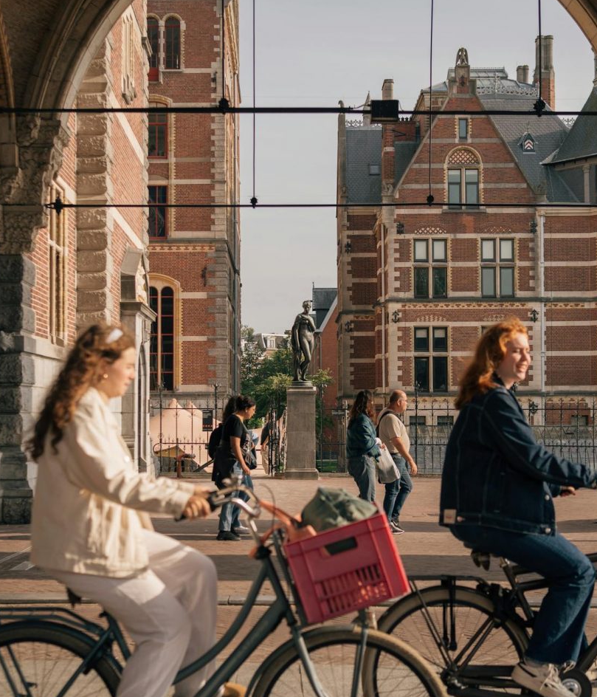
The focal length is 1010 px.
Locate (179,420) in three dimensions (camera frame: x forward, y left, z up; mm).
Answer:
(26649, 3141, -1902)

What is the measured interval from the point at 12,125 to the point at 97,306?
4679 mm

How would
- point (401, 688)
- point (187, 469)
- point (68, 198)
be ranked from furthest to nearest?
1. point (187, 469)
2. point (68, 198)
3. point (401, 688)

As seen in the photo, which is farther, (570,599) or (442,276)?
(442,276)

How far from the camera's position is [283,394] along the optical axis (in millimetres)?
58771

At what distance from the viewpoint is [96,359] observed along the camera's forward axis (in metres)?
3.27

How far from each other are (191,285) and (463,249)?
9.91 m

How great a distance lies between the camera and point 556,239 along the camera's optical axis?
36.2 meters

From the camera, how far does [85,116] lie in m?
16.0

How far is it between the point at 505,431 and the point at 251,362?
7348 cm

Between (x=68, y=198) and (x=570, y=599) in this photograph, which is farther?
(x=68, y=198)

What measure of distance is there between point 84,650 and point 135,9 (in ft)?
62.1

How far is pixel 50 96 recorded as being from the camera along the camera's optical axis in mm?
11512

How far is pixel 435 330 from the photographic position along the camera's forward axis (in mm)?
36439

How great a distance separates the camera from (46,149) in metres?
11.7

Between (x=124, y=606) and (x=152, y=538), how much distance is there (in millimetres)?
277

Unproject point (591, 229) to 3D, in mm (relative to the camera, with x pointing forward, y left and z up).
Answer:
(36263, -10507, 4274)

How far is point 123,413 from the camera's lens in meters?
17.8

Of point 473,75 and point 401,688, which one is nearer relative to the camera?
point 401,688

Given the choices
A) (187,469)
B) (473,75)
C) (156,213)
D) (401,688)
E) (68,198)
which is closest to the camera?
(401,688)

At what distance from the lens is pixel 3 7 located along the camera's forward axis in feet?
36.4

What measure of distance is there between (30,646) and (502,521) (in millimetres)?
1667

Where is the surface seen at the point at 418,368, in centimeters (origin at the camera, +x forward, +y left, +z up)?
(3637, -433, -70)
